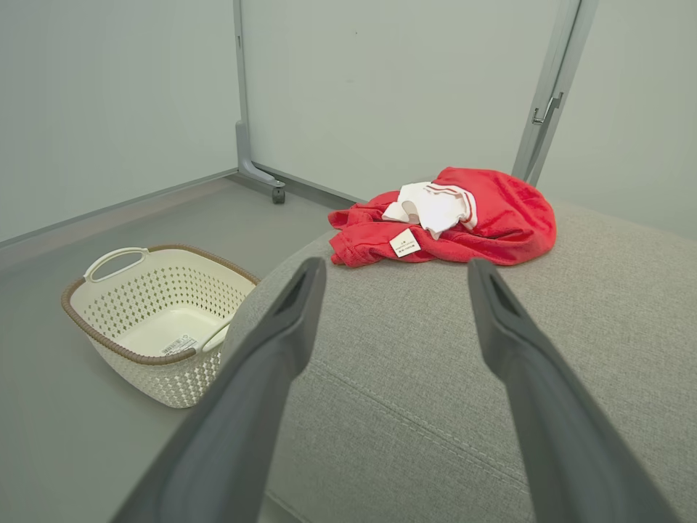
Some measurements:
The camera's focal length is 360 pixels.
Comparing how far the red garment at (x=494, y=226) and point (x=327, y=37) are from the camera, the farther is point (x=327, y=37).
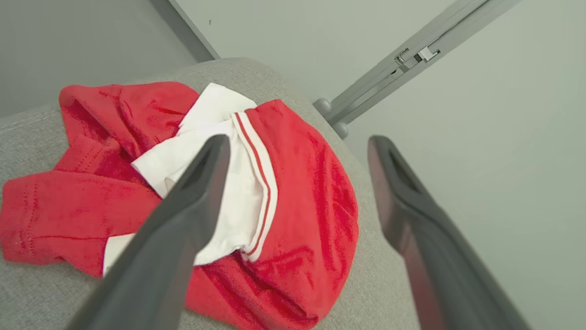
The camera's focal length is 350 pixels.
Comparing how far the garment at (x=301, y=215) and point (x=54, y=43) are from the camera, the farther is point (x=54, y=43).
